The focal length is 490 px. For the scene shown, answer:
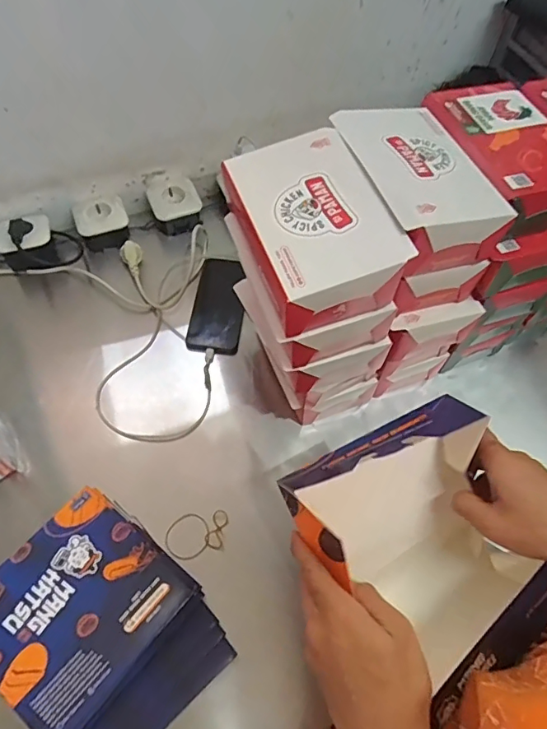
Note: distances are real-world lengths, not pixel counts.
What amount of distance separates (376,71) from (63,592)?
858mm

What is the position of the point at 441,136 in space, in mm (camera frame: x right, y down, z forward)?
(172, -234, 502)

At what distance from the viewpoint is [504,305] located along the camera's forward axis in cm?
60.2

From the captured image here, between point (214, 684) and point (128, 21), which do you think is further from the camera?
point (128, 21)

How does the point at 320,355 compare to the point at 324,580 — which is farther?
the point at 320,355

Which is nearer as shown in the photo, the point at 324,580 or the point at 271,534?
the point at 324,580

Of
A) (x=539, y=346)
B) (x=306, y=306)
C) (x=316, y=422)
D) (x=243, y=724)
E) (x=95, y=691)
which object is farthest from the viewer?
(x=539, y=346)

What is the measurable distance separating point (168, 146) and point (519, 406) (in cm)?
70.0

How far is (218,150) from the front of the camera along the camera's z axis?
2.618 ft

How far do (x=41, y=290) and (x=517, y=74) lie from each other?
92.0cm

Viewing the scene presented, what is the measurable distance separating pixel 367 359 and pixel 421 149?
0.220 m

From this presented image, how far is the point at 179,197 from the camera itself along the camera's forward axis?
32.60 inches

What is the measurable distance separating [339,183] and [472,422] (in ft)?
0.788

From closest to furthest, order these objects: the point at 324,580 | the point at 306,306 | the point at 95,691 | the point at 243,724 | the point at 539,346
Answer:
1. the point at 324,580
2. the point at 306,306
3. the point at 95,691
4. the point at 243,724
5. the point at 539,346

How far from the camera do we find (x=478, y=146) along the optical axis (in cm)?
51.6

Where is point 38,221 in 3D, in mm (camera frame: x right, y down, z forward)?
(-380, -231, 794)

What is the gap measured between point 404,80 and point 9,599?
35.94 inches

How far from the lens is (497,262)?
51.4 centimetres

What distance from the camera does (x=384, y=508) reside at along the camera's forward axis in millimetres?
449

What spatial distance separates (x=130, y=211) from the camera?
0.869m

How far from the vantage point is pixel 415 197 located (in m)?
0.434

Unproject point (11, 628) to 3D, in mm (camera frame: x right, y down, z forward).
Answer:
(-253, 255, 475)

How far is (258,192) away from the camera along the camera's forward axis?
455 millimetres
